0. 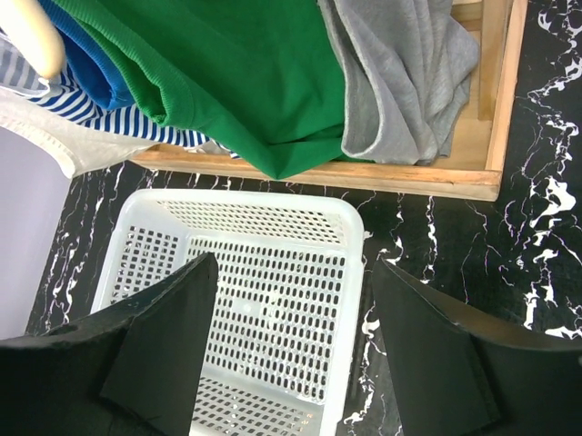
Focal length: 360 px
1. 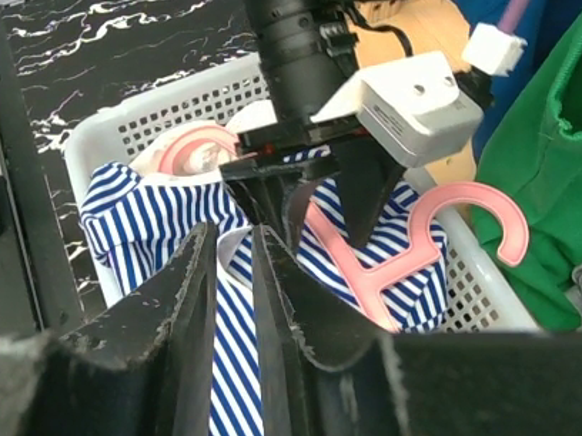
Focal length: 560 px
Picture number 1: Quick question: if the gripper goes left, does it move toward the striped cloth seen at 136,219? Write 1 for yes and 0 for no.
1
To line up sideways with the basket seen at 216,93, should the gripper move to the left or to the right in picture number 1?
left
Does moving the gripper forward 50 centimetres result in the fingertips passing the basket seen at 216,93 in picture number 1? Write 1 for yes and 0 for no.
1
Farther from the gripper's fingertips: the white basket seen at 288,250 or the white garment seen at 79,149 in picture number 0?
the white garment
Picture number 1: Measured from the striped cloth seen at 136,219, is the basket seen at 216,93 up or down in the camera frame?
up
